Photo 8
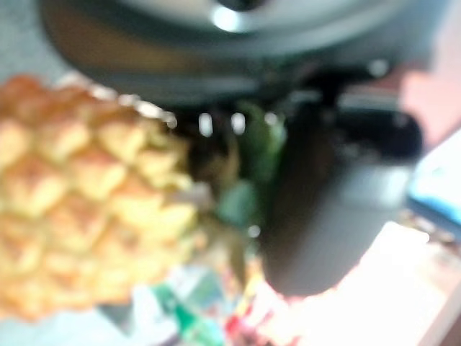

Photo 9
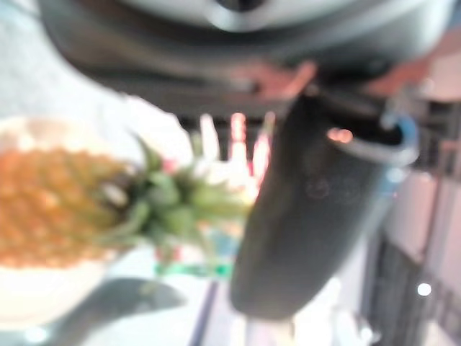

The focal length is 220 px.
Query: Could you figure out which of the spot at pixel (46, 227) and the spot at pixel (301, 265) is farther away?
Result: the spot at pixel (46, 227)
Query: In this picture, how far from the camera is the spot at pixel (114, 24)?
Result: 3.9 cm
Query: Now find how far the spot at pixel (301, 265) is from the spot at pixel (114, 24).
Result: 7.3 cm
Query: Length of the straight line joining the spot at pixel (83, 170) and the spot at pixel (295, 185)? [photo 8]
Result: 6.7 cm
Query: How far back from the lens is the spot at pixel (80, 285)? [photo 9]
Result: 23.3 cm
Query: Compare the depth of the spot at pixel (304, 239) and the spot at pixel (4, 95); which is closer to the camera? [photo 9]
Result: the spot at pixel (304, 239)
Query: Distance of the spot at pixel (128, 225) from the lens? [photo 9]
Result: 14.5 cm
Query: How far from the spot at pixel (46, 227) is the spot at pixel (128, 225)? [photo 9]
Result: 5.0 cm
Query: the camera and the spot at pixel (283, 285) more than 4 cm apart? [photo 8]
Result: yes
